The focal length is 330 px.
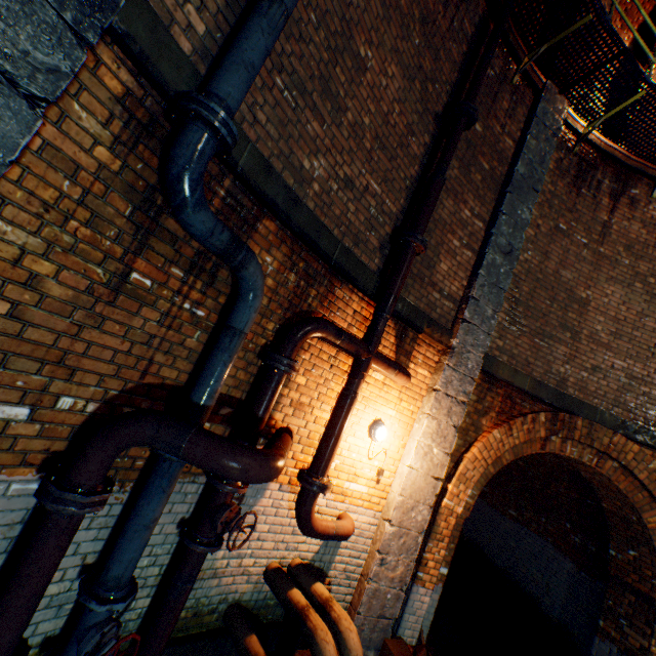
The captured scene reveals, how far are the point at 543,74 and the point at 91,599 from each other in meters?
9.18

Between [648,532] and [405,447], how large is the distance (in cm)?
440

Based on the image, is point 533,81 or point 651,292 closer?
point 533,81

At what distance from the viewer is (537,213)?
5.88 metres

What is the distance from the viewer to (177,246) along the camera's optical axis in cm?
245

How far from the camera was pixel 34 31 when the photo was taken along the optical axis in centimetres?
141

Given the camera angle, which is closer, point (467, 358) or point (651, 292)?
point (467, 358)

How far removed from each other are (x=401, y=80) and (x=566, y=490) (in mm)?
9304

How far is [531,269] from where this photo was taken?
5766 millimetres

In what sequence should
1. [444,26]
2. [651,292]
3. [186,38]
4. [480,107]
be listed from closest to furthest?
[186,38], [444,26], [480,107], [651,292]

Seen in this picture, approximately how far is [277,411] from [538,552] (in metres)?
8.89

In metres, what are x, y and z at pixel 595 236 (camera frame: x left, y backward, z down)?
(-5.02, -6.16, -1.72)

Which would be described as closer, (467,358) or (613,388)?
(467,358)

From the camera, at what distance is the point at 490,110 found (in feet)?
17.5

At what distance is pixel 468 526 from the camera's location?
1134cm

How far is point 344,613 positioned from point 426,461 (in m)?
2.08

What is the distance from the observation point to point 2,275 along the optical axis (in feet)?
5.58

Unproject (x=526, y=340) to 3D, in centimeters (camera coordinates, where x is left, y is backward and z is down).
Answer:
(-340, -563, 22)

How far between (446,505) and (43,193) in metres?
5.58

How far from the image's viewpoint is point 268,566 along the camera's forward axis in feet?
12.1

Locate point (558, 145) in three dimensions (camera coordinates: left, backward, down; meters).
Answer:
(-4.29, -6.12, -3.41)

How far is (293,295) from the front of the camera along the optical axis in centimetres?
344

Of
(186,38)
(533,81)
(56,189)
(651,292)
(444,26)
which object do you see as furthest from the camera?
(651,292)
